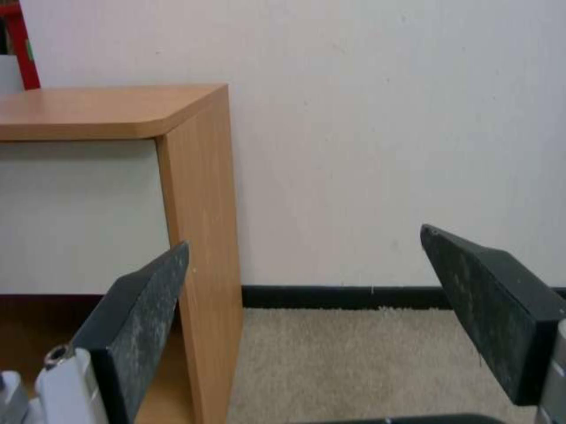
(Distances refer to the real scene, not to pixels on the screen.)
The point at (163, 223) and the point at (125, 405) sit about 27.7 cm from each other.
As far as I can tell, the point at (162, 399) is 50.7 cm from the camera.
Along the camera's viewing axis, the point at (88, 161) is 31.0 cm out.
The real-world distance between the point at (162, 399) and the point at (297, 387) is approximately 27.4 cm.
The point at (402, 254) sits 77.2 cm from the camera.
For the point at (397, 131) versus the point at (125, 405), closer to the camera is the point at (125, 405).
